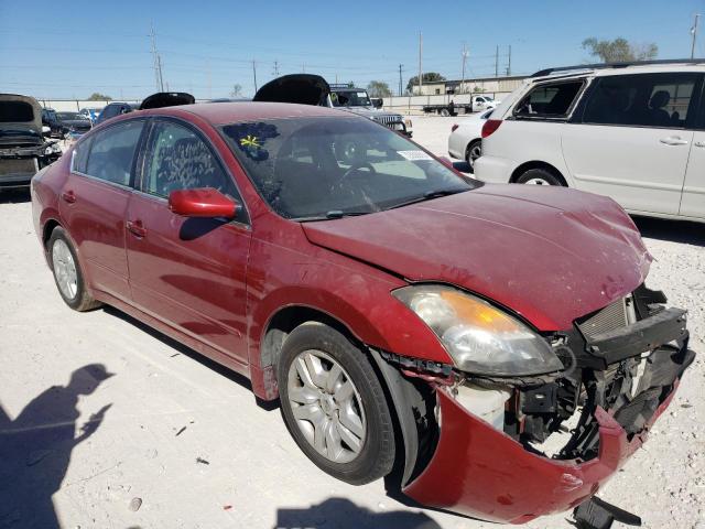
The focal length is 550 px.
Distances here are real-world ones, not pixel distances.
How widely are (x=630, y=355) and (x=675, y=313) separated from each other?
50 centimetres

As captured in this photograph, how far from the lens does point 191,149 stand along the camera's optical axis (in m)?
3.22

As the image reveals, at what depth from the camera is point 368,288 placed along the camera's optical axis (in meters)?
2.16

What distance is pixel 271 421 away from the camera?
9.91ft

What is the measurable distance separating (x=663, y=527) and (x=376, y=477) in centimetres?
117

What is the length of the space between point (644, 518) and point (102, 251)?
3568 millimetres

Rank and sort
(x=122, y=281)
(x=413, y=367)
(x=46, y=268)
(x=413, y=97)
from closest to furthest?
(x=413, y=367) < (x=122, y=281) < (x=46, y=268) < (x=413, y=97)

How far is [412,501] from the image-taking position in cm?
242

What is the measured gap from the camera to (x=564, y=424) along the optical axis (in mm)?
2475

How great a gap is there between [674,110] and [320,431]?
517cm

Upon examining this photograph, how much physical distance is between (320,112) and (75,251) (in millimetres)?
2240

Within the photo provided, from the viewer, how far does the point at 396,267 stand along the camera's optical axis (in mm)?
2150

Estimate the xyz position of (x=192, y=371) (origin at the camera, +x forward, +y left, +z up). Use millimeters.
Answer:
(3572, 1050, -704)

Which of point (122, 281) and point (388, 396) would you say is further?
point (122, 281)

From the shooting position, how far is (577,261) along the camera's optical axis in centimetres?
229

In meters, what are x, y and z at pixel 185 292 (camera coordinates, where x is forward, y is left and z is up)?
(3.12, 0.96, -0.16)

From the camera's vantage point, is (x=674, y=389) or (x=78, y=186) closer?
(x=674, y=389)

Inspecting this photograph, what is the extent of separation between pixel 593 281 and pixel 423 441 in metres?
0.94

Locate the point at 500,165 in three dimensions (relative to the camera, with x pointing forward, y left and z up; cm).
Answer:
(675, -184, 122)

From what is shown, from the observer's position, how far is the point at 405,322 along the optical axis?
203 centimetres

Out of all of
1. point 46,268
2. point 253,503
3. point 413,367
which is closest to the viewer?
point 413,367

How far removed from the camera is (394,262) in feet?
7.11
